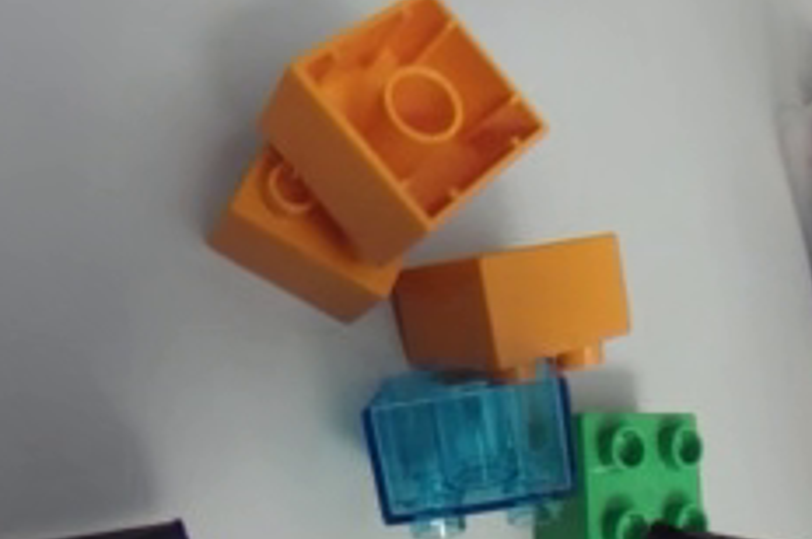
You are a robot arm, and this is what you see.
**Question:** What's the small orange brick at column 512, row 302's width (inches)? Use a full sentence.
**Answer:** A gripper closing on the small orange brick at column 512, row 302 needs an opening of about 0.9 inches.

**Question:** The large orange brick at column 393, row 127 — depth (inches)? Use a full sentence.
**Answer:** The range from the camera to the large orange brick at column 393, row 127 is 4.5 inches.

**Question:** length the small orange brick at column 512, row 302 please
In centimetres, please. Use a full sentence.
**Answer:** In real life, the small orange brick at column 512, row 302 is about 4.3 centimetres long.

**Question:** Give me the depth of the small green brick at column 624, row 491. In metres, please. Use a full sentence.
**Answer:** In this image, the depth of the small green brick at column 624, row 491 is roughly 0.152 metres.

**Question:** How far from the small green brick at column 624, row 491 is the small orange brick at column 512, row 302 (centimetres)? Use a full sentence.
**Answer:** As the crow flies, the small orange brick at column 512, row 302 to the small green brick at column 624, row 491 is 4.8 centimetres.

